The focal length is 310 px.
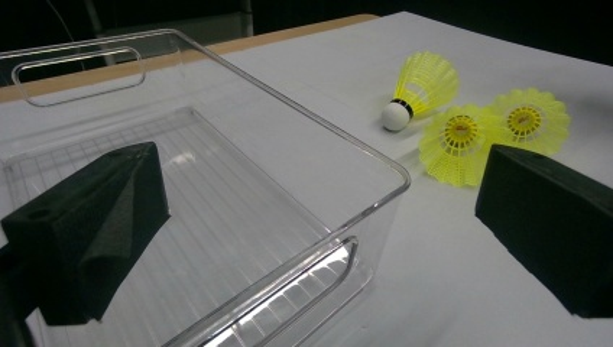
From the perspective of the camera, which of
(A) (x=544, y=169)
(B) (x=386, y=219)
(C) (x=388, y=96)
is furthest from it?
(C) (x=388, y=96)

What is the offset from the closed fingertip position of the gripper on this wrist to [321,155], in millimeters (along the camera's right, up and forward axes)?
(4, 6, 70)

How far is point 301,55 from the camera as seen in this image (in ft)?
1.483

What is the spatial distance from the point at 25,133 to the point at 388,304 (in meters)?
0.330

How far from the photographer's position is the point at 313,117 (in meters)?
0.165

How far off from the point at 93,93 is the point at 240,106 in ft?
0.685

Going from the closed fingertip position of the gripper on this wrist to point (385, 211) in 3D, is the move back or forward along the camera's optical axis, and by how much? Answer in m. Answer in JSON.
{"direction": "forward", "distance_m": 0.020}

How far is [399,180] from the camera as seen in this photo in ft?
0.453

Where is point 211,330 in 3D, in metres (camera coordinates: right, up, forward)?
(-0.026, -0.043, 0.085)

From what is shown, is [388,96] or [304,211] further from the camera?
[388,96]

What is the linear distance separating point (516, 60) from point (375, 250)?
0.497 m

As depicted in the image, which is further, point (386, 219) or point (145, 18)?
point (145, 18)

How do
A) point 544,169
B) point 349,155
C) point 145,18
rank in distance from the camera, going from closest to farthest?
point 544,169
point 349,155
point 145,18

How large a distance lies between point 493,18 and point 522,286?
2.481ft

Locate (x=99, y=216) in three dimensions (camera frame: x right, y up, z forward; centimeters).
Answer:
(-4.0, -0.8, 6.0)

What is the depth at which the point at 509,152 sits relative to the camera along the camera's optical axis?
79mm

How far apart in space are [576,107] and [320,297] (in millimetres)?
393

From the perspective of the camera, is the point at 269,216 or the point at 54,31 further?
the point at 54,31

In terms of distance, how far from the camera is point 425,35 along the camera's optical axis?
568 mm

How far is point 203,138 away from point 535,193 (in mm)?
261

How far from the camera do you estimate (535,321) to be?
16.7 centimetres

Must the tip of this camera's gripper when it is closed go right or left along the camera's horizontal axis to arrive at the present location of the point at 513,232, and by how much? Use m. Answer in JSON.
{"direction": "right", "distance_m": 0.046}

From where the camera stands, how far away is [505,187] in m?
0.078

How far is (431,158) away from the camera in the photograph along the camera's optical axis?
0.846ft

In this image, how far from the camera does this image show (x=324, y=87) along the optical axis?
37.6cm

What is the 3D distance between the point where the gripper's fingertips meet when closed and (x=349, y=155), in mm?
55

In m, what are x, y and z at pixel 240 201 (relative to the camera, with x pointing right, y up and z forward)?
(-0.047, -0.020, 0.224)
